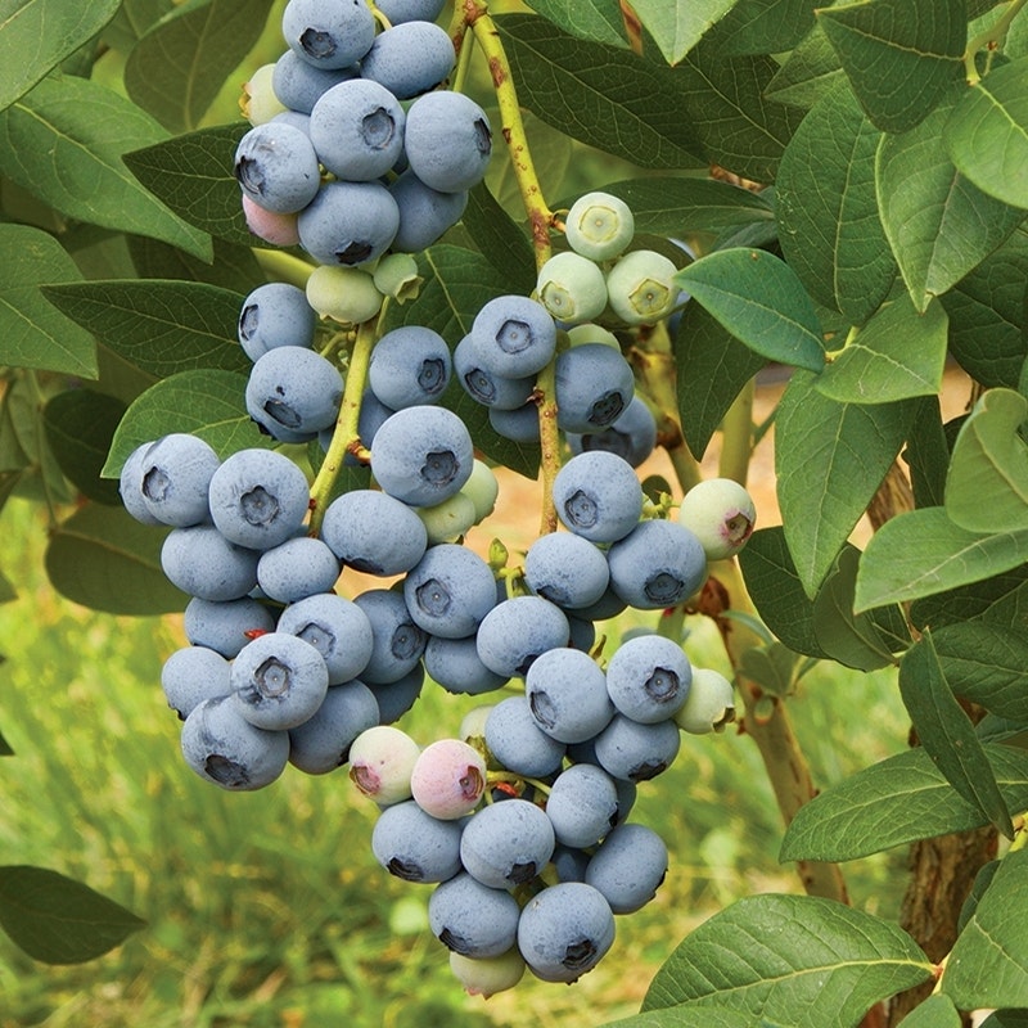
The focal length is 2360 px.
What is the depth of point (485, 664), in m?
0.387
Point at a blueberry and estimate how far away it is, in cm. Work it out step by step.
Position in the image: (231, 747)
Endpoints: (184, 722), (280, 772)
Size in pixels = sqrt((280 - 184)^2 + (772 - 722)^2) = 108 px
True size: about 1.7 cm
Depth = focal length * true size / size in pixels = 2360 * 1.7 / 108 = 37.1 cm
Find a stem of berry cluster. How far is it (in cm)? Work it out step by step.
Position in the image: (346, 423)
Endpoints: (315, 533), (374, 318)
Size in pixels = sqrt((374 - 315)^2 + (533 - 318)^2) = 223 px
True size: about 3.7 cm
Depth = focal length * true size / size in pixels = 2360 * 3.7 / 223 = 39.2 cm
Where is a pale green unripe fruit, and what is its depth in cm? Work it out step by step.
Position in the image: (718, 515)
Endpoints: (704, 481), (734, 554)
Size in pixels = sqrt((734 - 704)^2 + (554 - 481)^2) = 79 px
True size: about 1.3 cm
Depth = focal length * true size / size in pixels = 2360 * 1.3 / 79 = 38.8 cm
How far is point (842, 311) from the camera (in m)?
0.391
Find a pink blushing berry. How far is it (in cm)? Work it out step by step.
Position in the image: (383, 763)
Endpoints: (382, 725), (384, 806)
Size in pixels = sqrt((384 - 382)^2 + (806 - 725)^2) = 81 px
True size: about 1.3 cm
Depth = focal length * true size / size in pixels = 2360 * 1.3 / 81 = 37.9 cm
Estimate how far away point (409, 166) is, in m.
0.398
